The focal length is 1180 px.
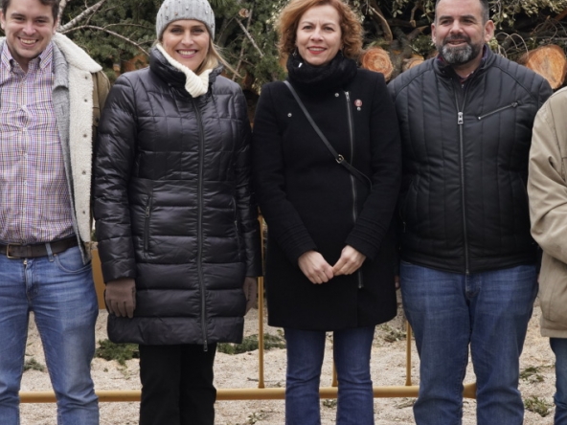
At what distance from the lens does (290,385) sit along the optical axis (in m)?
4.28

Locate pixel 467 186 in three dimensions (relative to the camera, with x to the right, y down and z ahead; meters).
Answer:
(0.65, -0.09, 4.17)

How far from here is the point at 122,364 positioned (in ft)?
23.0

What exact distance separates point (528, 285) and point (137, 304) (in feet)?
4.59

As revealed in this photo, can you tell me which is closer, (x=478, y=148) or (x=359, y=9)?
(x=478, y=148)

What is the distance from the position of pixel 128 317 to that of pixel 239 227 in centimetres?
50

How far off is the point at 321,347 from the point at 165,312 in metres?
0.62

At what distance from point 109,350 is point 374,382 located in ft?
5.58

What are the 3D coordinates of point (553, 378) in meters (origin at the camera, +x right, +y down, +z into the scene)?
(1.55, 0.95, 6.78)

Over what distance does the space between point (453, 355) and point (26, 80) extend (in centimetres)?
182

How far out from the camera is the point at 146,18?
7738 millimetres

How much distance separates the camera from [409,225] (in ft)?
14.1

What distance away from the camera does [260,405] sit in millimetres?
6310

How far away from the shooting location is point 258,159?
4.13 m

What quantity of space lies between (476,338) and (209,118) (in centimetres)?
126

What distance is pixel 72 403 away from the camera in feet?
13.8

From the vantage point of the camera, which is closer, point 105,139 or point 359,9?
point 105,139

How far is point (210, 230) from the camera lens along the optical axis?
13.3 feet

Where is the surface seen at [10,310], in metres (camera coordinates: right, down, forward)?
(-0.95, 0.34, 4.13)

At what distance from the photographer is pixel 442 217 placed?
4.19 meters

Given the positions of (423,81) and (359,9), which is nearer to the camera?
(423,81)
